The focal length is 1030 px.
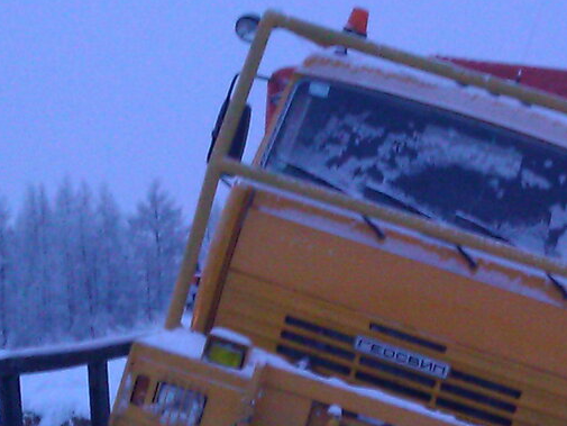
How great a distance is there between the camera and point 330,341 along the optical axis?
537cm

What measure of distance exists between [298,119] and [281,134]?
0.13 meters

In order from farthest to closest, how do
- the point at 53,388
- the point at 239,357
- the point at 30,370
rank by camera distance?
1. the point at 53,388
2. the point at 30,370
3. the point at 239,357

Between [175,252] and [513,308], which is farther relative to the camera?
[175,252]

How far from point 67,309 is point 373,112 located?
5804 cm

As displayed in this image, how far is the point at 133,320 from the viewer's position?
59675 millimetres

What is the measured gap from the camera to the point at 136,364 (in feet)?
16.6

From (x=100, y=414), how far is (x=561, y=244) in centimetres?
420

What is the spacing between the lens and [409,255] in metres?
5.36

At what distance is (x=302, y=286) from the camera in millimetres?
5447

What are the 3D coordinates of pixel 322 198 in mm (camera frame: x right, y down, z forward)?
(208, -77, 5415)

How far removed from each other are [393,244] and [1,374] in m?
2.90

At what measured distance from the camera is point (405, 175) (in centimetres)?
569

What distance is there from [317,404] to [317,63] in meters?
2.06

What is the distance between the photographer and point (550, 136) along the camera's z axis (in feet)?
18.6

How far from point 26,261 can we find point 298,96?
64.2 meters

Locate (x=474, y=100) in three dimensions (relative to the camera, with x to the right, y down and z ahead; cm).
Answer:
(108, -64, 579)

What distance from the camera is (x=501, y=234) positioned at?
5.48 m

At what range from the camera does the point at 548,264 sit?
513cm

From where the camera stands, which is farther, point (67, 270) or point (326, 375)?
point (67, 270)

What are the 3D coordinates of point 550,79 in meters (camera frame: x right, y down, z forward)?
(1.89, -0.96, 7.17)

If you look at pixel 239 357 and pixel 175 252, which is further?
pixel 175 252

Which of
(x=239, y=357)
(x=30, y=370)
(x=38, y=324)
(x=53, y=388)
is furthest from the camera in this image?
(x=38, y=324)
